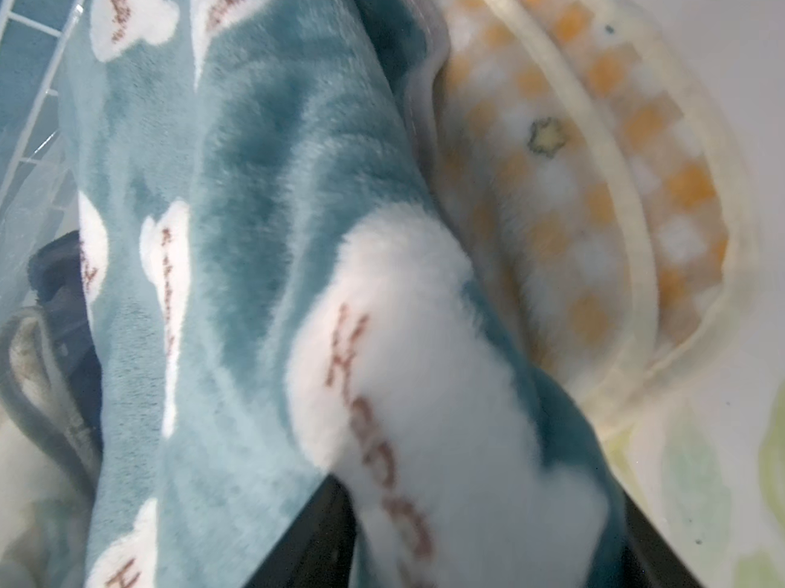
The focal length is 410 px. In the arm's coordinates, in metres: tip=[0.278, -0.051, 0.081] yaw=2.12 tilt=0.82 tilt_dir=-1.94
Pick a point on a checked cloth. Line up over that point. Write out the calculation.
Checked cloth: at (572, 160)
Spot straight below the gripper: (455, 470)
Error right in the image: about 0.012 m
Error up in the image: about 0.085 m
Image right, in the arm's axes = (cos(yaw), sin(yaw)) = (cos(2.12), sin(2.12)) = (-0.522, 0.853)
Image up, in the arm's axes = (-sin(yaw), cos(yaw)) = (-0.853, -0.522)
Move = error right * image right + error up * image up = 0.012 * (-0.522, 0.853) + 0.085 * (-0.853, -0.522) = (-0.079, -0.034) m
Goal = tip + move = (0.278, -0.051) + (-0.079, -0.034) = (0.199, -0.085) m
Distance to move = sqrt((-0.079)^2 + (-0.034)^2) = 0.086 m
Lined up before moving (within 0.02 m)? 0.086 >= 0.02, so no
